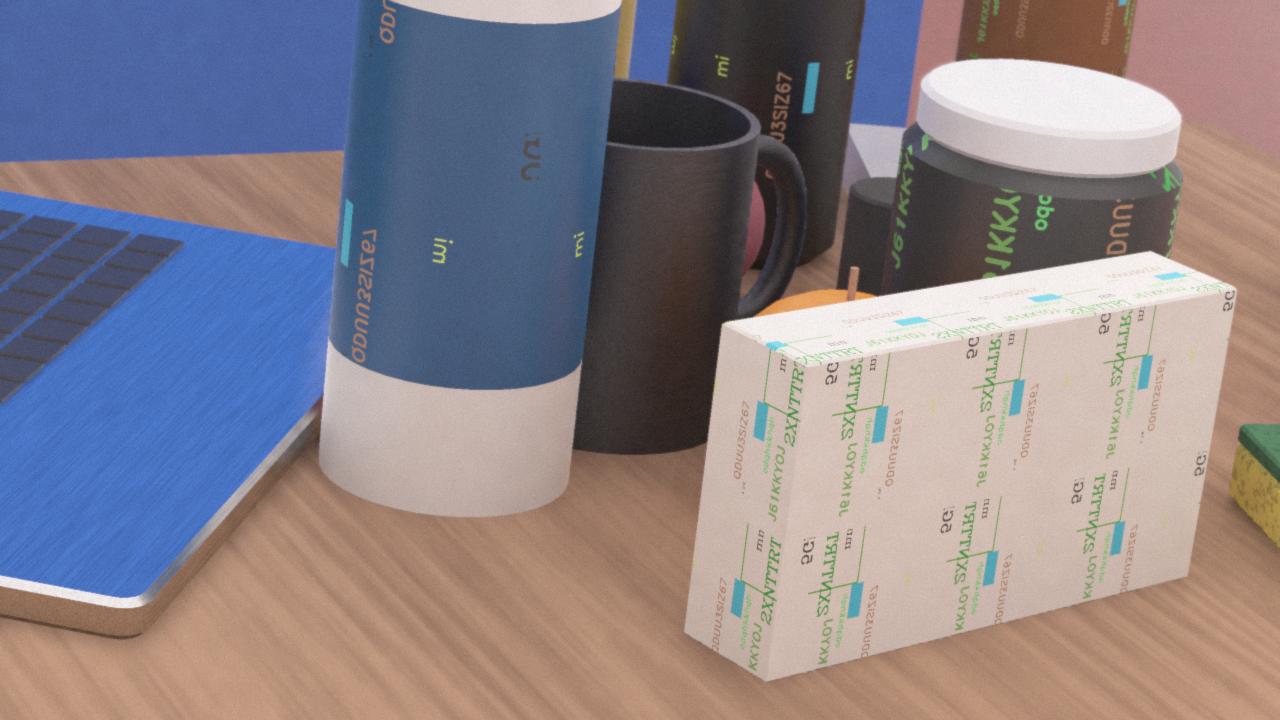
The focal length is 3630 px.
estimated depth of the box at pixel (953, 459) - 39.3 in
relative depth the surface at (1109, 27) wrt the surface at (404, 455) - 12.7 in
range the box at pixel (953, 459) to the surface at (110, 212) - 15.1 in
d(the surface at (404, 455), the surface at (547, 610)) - 3.1 in
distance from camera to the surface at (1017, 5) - 54.2 in
